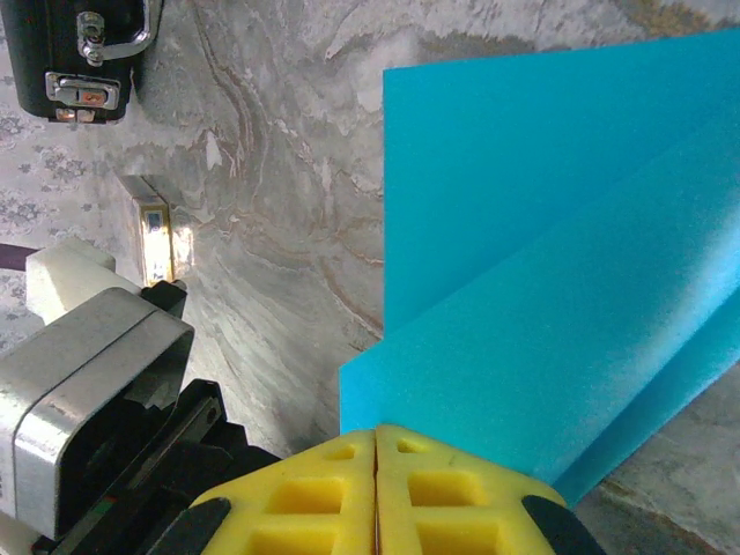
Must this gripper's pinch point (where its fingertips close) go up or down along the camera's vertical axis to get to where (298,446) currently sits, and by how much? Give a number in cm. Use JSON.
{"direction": "down", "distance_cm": 3.5}

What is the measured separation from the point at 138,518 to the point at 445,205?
12.0cm

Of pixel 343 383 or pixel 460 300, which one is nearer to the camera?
pixel 460 300

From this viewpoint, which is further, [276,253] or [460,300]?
[276,253]

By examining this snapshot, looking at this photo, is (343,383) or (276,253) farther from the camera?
(276,253)

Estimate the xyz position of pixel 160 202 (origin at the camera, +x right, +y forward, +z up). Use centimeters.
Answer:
(-14.3, 30.4, 5.1)

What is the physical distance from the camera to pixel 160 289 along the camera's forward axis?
0.127 m

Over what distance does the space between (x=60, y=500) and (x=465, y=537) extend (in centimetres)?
8.0

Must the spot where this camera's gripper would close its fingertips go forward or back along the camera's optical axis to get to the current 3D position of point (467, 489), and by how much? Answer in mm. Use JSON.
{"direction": "back", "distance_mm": 23}

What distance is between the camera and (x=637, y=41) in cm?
6.4

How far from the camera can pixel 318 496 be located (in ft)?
0.237

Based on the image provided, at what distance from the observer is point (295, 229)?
0.159 metres

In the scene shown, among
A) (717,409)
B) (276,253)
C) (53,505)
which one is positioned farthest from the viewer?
(276,253)

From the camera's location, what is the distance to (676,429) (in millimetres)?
68

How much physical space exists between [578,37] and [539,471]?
70 mm

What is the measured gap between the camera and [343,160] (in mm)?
128

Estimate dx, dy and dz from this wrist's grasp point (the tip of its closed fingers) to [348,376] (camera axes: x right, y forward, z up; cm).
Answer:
(-0.6, 0.7, 1.4)

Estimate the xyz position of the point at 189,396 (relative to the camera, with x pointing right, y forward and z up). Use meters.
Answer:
(-0.068, 0.168, -0.044)

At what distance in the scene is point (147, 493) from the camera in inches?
5.11

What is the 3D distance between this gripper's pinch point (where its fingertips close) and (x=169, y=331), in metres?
0.055

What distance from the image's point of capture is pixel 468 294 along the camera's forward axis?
0.080 meters

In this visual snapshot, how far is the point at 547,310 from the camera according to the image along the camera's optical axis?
0.072 metres

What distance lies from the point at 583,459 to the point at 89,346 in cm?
9.8

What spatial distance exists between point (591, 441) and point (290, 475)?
0.158 ft

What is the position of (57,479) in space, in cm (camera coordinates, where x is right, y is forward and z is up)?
(-5.9, 8.3, -3.7)

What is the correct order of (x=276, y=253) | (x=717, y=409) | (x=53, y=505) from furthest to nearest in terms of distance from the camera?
1. (x=276, y=253)
2. (x=53, y=505)
3. (x=717, y=409)

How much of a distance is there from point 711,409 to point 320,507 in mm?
61
